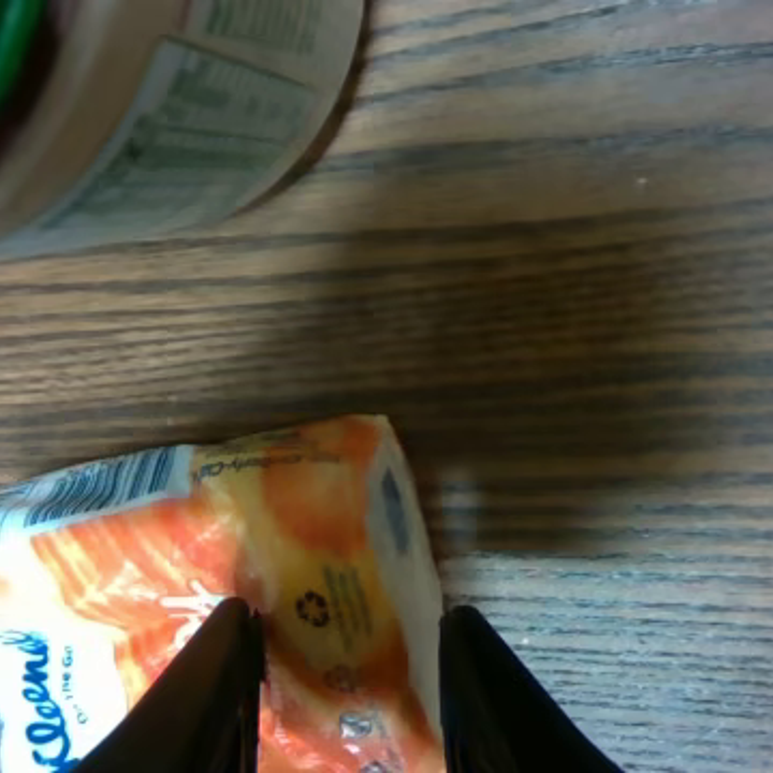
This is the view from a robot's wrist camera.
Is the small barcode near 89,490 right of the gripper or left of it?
left

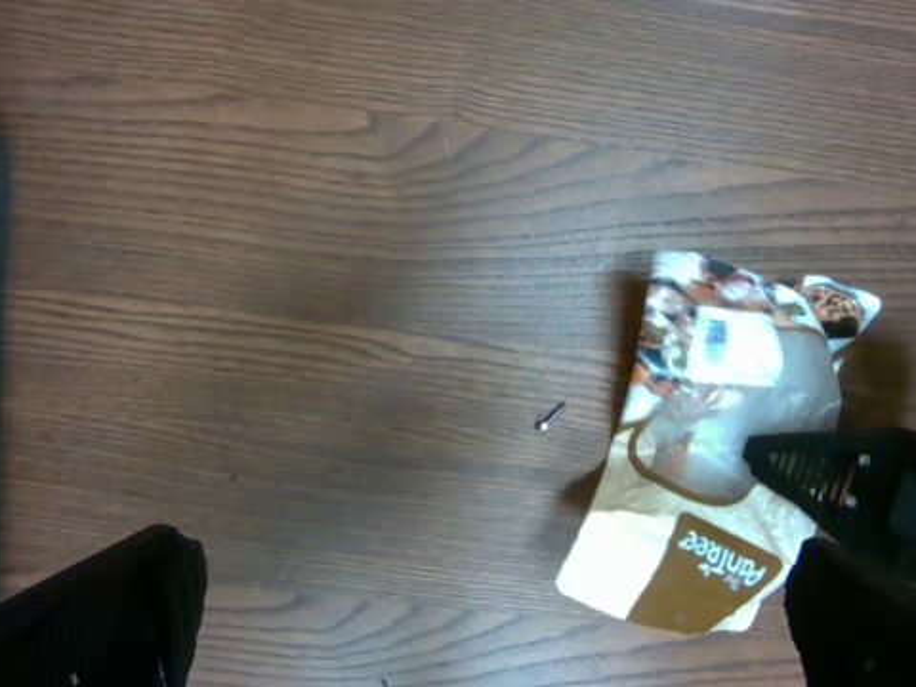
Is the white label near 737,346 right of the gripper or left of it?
right

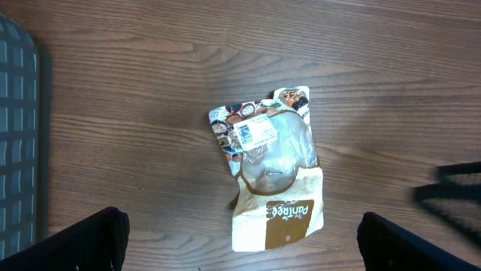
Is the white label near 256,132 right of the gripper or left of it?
right

